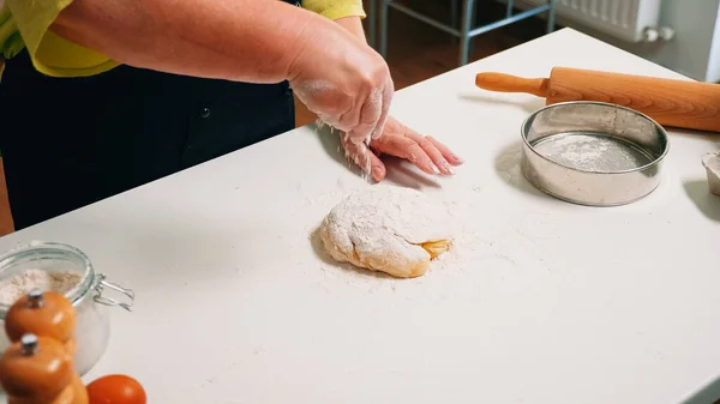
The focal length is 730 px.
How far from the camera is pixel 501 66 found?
123cm

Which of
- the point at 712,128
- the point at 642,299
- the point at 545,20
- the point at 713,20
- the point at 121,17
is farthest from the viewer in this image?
the point at 545,20

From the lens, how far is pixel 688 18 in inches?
91.6

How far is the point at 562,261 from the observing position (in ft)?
2.70

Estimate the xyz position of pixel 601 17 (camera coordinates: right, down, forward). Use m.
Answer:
(0.82, -0.63, 2.46)

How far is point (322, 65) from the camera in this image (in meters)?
0.72

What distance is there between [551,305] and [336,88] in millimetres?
317

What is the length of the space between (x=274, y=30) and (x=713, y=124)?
2.20 ft

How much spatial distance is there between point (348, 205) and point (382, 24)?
6.31ft

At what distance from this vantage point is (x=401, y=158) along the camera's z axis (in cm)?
101

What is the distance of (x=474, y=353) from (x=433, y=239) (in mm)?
160

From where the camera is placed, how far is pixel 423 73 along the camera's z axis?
270 centimetres

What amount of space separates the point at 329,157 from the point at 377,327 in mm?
344

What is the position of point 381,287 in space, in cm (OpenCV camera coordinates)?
(2, 9, 80)

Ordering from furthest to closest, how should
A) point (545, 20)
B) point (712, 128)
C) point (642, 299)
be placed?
point (545, 20) > point (712, 128) > point (642, 299)

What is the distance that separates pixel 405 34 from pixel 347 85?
2.32 metres

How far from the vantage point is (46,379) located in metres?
0.42

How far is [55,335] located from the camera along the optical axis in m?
0.45

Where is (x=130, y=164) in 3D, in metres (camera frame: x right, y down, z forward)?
(-0.34, -0.05, 1.07)

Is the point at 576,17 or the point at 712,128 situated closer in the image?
the point at 712,128

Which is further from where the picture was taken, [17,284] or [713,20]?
[713,20]

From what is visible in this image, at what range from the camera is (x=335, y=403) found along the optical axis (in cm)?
66

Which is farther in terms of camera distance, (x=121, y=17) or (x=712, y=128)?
(x=712, y=128)
